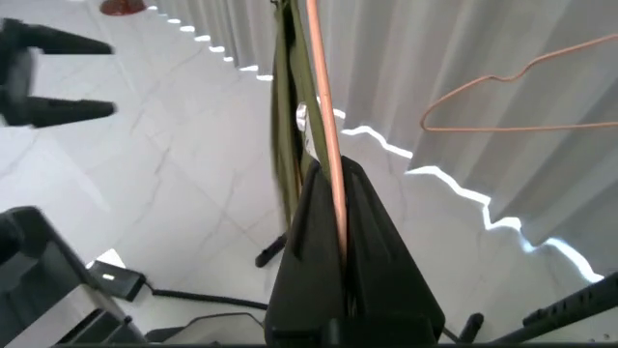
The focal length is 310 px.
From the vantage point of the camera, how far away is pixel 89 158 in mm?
1566

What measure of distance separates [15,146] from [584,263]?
268.0 cm

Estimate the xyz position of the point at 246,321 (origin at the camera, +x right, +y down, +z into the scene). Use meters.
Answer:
(-0.166, 0.410, 0.866)

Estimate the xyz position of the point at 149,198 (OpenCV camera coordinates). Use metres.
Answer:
(-0.711, 0.114, 1.412)

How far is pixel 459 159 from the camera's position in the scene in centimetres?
138.2

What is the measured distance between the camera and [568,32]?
85.7 cm

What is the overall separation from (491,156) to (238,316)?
110.6 cm

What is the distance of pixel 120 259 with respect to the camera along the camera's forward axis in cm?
122.9

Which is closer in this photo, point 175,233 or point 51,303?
point 51,303

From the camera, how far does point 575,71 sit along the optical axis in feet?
2.943

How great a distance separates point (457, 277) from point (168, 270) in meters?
1.112

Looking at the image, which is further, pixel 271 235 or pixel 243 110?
pixel 243 110

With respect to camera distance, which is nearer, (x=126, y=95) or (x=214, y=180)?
(x=214, y=180)

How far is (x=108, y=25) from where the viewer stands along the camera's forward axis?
94.40 inches

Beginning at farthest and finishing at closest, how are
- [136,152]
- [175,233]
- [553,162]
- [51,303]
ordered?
[136,152]
[175,233]
[553,162]
[51,303]

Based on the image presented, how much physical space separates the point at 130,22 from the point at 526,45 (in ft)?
8.628

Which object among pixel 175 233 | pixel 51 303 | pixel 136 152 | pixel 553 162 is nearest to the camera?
pixel 51 303

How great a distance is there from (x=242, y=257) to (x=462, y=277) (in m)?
0.854

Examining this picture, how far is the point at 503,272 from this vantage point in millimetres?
1206

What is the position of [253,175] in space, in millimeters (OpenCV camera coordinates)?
(-253, 9, 1497)

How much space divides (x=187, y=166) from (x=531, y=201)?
149.7 cm

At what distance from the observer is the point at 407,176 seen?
1.502 meters

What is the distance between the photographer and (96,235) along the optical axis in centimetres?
129.6
